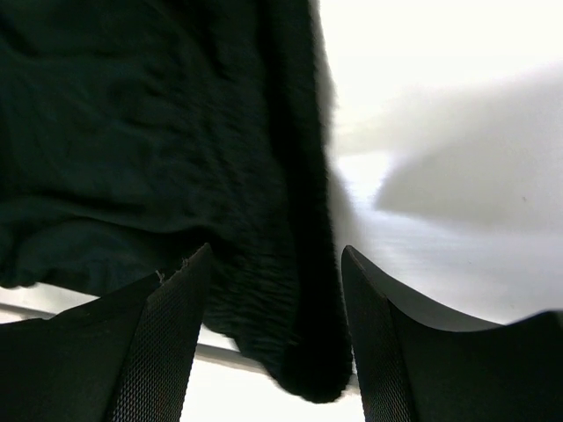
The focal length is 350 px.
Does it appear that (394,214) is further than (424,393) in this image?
Yes

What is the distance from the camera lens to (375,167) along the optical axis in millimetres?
154

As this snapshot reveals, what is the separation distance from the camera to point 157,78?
169mm

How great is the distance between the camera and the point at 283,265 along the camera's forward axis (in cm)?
18.6

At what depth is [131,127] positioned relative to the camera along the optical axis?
7.59 inches

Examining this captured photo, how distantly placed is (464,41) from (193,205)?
0.493ft

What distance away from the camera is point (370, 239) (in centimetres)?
17.3

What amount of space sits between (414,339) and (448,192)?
0.100m

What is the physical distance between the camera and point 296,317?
0.632ft

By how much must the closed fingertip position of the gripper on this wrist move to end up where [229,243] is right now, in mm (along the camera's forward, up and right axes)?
(46, -1, -28)

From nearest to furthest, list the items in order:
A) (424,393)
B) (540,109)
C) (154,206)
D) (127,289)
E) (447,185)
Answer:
1. (424,393)
2. (127,289)
3. (540,109)
4. (447,185)
5. (154,206)

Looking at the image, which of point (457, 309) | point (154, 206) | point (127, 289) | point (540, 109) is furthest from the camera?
point (154, 206)

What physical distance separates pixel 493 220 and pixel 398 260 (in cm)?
4.7

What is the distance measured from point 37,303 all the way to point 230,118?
0.463 m

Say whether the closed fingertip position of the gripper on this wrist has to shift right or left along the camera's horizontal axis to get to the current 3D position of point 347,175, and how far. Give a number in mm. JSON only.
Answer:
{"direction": "right", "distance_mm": 33}

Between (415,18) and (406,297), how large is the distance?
0.097 metres

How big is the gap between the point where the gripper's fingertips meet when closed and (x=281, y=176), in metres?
0.038

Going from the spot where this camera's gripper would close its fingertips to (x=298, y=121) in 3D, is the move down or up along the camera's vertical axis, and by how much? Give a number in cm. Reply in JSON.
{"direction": "up", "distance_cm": 5.8}

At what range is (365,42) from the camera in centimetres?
13.2

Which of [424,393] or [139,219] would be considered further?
[139,219]

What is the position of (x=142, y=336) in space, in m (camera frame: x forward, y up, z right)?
(0.080, -0.030, -0.034)

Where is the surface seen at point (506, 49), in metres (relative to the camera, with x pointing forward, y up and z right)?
(0.113, 0.053, 0.072)

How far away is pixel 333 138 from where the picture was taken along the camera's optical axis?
0.156 meters

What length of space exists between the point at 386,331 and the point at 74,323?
0.065 m

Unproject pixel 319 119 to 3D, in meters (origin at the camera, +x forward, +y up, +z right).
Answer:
(0.154, 0.040, 0.014)

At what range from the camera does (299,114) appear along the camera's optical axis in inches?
6.06

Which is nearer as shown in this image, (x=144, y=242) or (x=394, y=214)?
(x=394, y=214)
